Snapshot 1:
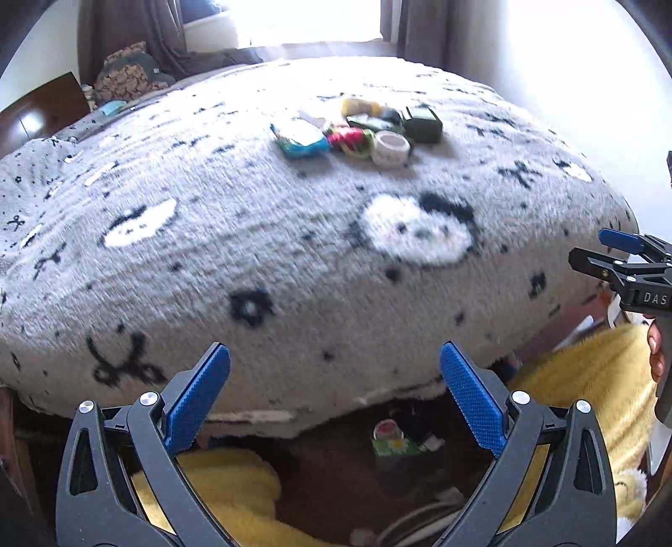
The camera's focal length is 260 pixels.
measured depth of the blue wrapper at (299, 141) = 24cm
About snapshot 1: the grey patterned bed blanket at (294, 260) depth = 17cm
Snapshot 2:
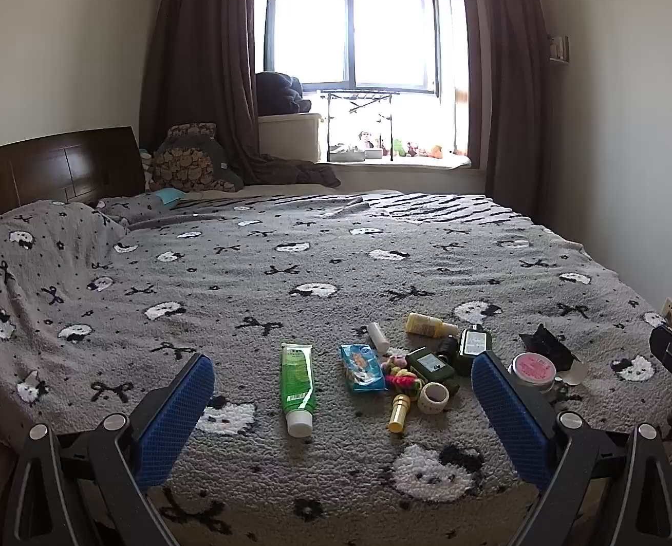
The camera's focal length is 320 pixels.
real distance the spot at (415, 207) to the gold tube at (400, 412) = 107cm
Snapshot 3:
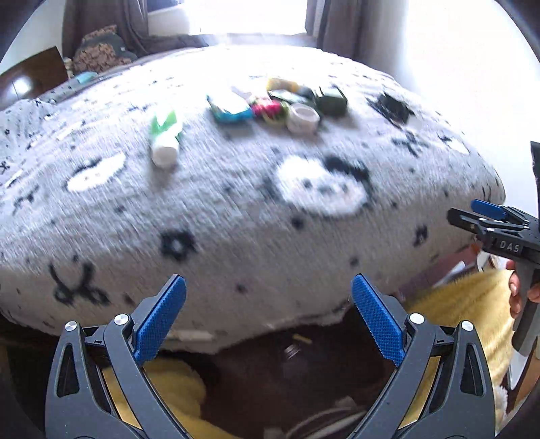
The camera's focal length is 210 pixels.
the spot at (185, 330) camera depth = 17cm
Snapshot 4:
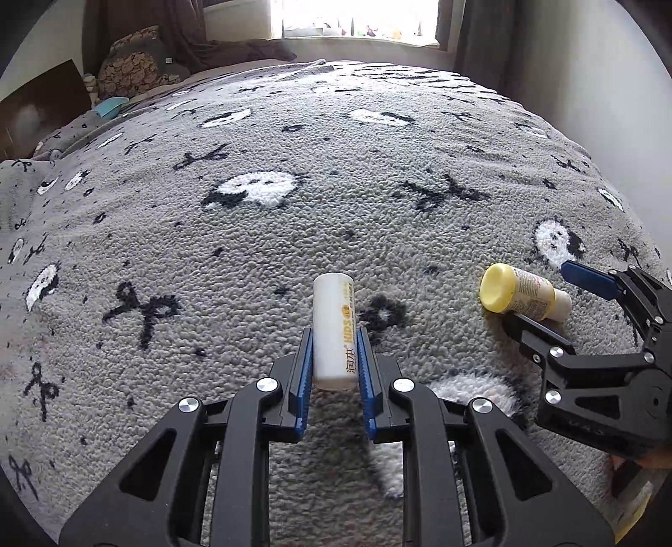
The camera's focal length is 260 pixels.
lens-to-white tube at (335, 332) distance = 11cm
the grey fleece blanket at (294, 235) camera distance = 19cm
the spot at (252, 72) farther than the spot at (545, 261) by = 48cm
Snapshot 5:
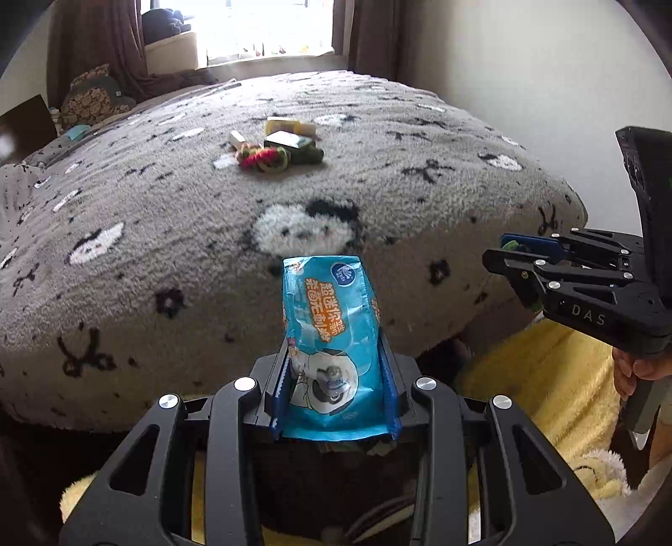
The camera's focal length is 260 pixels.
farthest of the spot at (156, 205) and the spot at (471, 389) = the spot at (471, 389)
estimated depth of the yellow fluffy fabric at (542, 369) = 27cm
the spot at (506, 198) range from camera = 28cm
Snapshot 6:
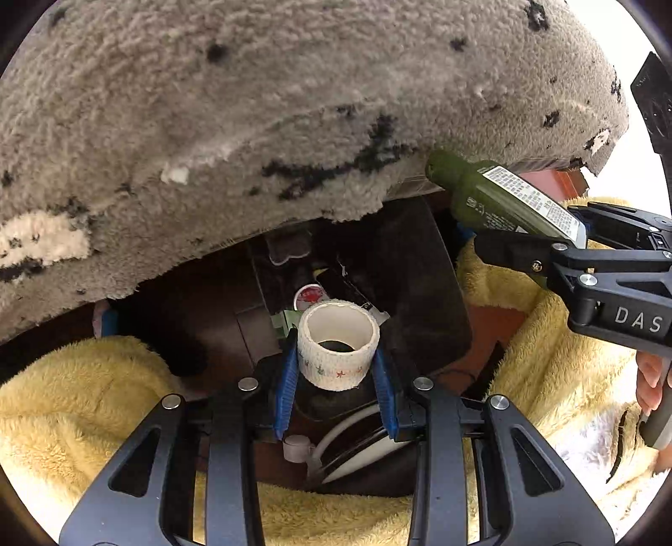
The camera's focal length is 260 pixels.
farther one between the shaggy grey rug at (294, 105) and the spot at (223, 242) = the spot at (223, 242)
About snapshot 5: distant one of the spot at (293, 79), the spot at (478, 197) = the spot at (293, 79)
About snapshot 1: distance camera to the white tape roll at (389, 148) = 22cm
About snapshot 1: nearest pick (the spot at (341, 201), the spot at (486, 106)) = the spot at (341, 201)
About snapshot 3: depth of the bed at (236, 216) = 16cm
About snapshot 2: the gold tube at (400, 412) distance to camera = 33cm
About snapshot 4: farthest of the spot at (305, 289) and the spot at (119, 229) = the spot at (119, 229)
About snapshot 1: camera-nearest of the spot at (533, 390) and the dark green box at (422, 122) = the dark green box at (422, 122)
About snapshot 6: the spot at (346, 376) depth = 10cm
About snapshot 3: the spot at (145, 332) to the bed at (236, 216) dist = 11cm
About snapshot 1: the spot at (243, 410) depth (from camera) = 18cm
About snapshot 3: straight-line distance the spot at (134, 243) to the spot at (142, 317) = 9cm
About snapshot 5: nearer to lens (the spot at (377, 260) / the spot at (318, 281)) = the spot at (318, 281)
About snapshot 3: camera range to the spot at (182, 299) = 11cm
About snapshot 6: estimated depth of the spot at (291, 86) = 8cm
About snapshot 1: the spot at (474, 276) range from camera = 17cm
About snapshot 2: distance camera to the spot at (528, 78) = 136cm
